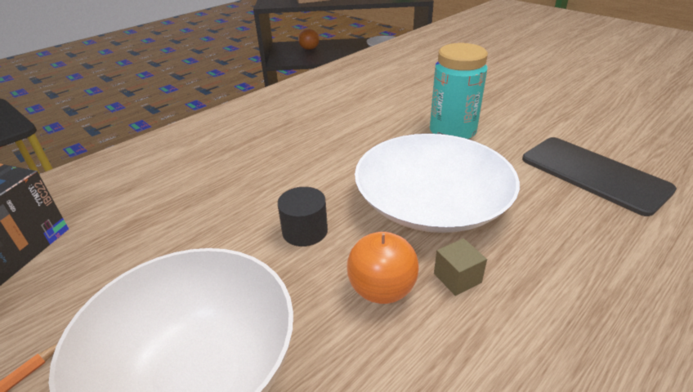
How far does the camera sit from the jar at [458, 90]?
55 cm
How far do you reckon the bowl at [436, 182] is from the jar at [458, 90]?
12 cm
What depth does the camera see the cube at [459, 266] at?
38 cm
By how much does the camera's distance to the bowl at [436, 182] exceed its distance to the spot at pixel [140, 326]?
17 cm
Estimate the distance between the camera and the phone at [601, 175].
52 cm
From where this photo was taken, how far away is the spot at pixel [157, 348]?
36 cm
